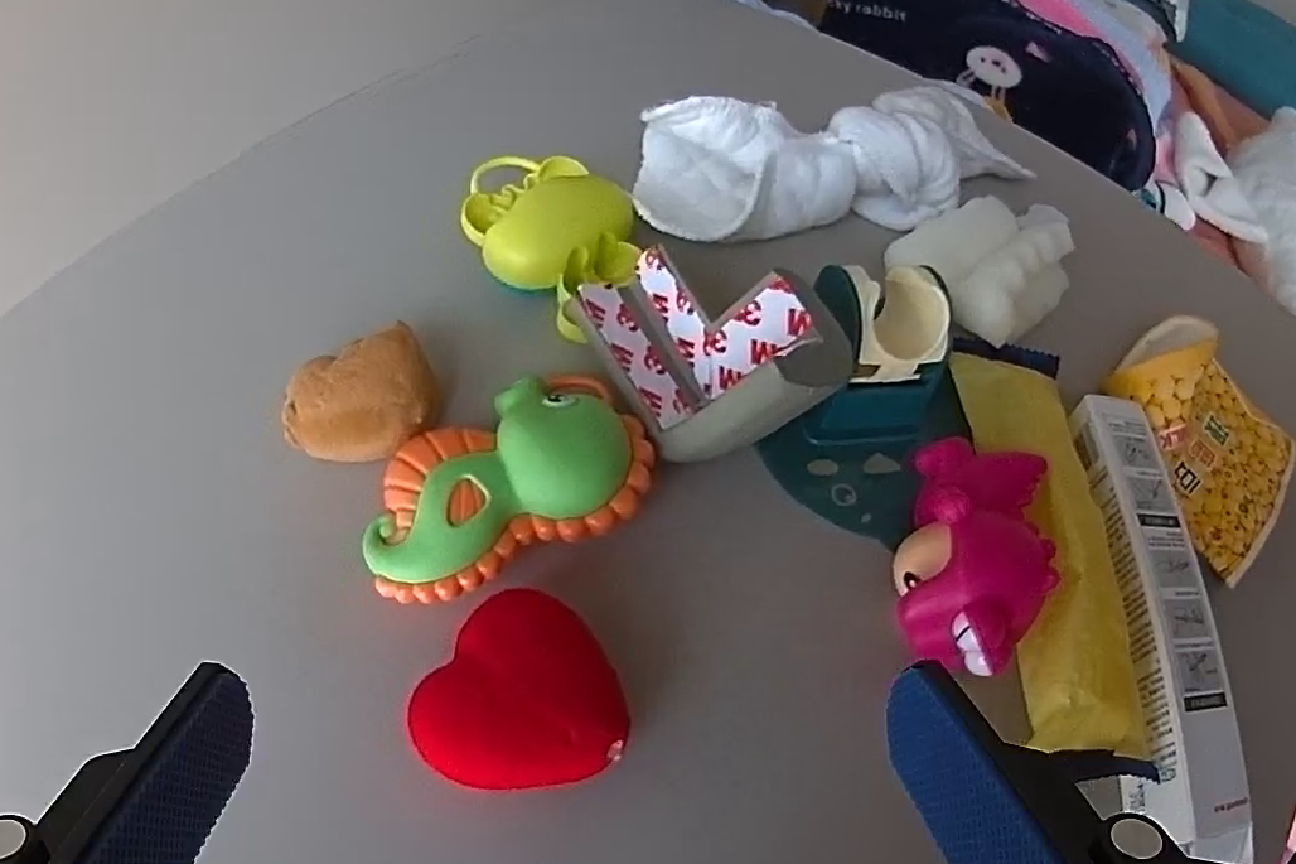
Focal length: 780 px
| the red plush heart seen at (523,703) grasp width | 4cm |
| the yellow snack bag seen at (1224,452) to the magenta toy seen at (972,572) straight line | 16cm |
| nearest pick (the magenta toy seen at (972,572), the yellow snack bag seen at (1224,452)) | the magenta toy |
